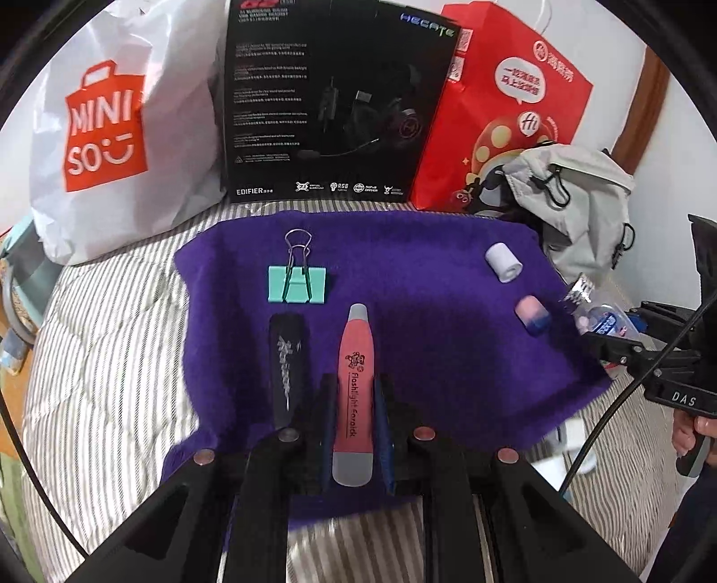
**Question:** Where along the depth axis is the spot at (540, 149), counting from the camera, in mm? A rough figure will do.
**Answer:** 210

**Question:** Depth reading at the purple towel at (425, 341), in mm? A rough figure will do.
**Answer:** 200

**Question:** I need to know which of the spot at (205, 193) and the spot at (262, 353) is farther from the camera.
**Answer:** spot at (205, 193)

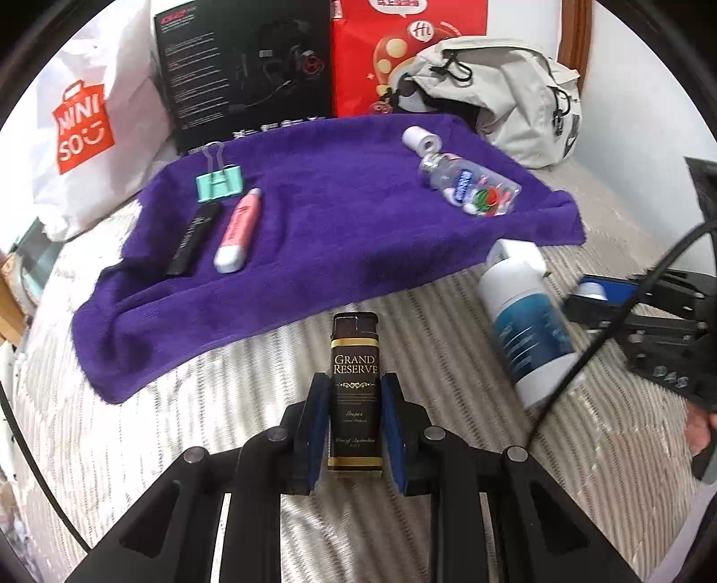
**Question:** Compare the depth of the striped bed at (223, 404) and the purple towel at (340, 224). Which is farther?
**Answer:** purple towel

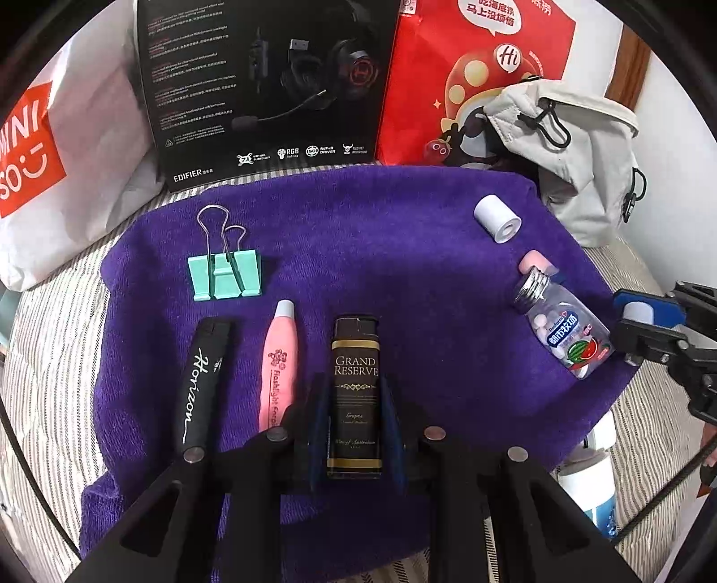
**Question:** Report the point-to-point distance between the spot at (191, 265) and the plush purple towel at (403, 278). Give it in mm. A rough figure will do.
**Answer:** 127

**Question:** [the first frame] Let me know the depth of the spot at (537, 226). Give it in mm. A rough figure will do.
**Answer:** 300

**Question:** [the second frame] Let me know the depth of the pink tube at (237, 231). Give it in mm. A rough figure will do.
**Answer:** 168

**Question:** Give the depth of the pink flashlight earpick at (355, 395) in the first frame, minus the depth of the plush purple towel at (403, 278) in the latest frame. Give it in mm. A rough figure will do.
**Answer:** -57

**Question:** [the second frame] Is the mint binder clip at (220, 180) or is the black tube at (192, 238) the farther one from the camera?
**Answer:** mint binder clip

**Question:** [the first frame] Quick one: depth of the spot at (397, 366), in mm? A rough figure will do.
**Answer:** 183

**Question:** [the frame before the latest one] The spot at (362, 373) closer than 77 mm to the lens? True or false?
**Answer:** False

